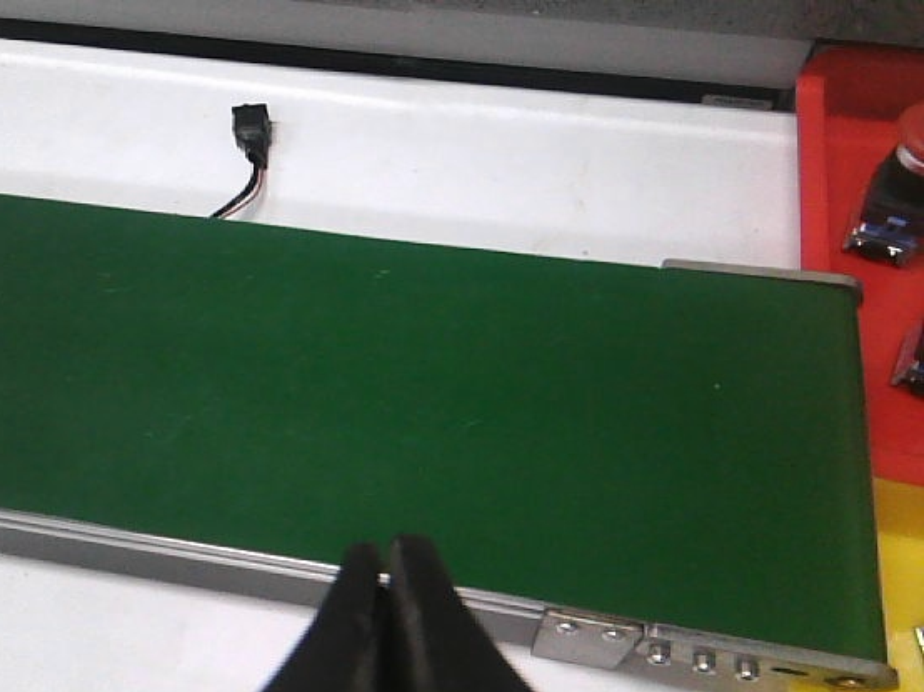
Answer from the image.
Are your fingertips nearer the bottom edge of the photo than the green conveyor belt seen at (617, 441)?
Yes.
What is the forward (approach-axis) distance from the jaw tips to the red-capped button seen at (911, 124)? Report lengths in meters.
Something like 0.283 meters.
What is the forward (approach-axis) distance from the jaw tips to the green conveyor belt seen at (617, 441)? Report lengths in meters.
Something like 0.184 meters.
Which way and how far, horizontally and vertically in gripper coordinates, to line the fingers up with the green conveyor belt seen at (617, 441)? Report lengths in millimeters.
You'd move 83 millimeters to the right and 59 millimeters down.
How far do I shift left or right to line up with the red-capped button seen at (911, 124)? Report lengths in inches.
Just about 8.9 inches to the right.
